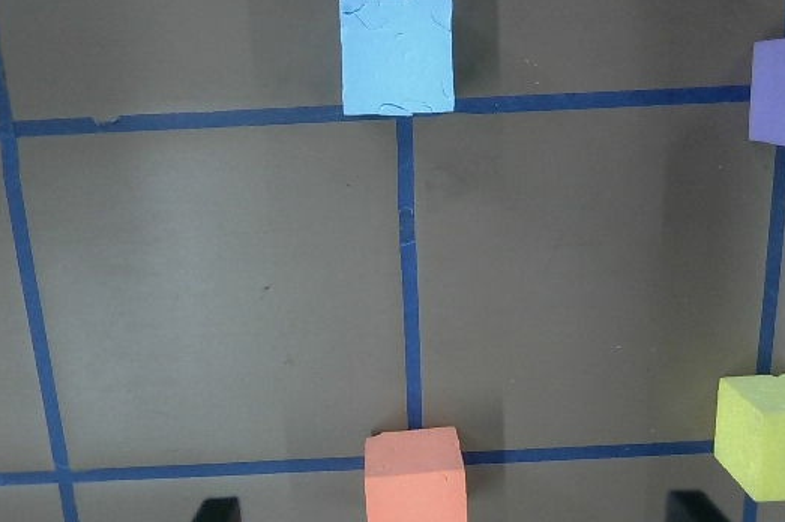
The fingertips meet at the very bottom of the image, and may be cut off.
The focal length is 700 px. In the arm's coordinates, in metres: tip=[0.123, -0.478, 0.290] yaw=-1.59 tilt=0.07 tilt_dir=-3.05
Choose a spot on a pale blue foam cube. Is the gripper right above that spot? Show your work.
Pale blue foam cube: at (397, 36)
Going straight down, the gripper lands at: (413, 267)
Error right in the image ≈ -0.008 m
Error up in the image ≈ 0.135 m
Image right, in the arm's axes = (cos(yaw), sin(yaw)) = (cos(-1.59), sin(-1.59)) = (-0.019, -1.000)
Image up, in the arm's axes = (-sin(yaw), cos(yaw)) = (1.000, -0.019)
Move = error right × image right + error up × image up = -0.008 × (-0.019, -1.000) + 0.135 × (1.000, -0.019) = (0.135, 0.005) m
Goal = tip + move = (0.123, -0.478) + (0.135, 0.005) = (0.258, -0.473) m
Length of the move = √(0.135² + 0.005²) = 0.135 m
Lined up (within 0.02 m)? 0.135 ≥ 0.02, so no
